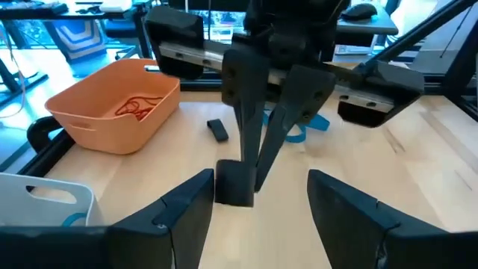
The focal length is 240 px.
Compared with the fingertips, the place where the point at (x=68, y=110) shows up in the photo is higher.
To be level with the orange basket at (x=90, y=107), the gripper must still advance 0.317 m.
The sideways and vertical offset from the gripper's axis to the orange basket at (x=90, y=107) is 0.276 m left and 0.041 m down.
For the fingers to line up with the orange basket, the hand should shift 0.276 m left.
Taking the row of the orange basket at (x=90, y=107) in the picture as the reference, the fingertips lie below it.
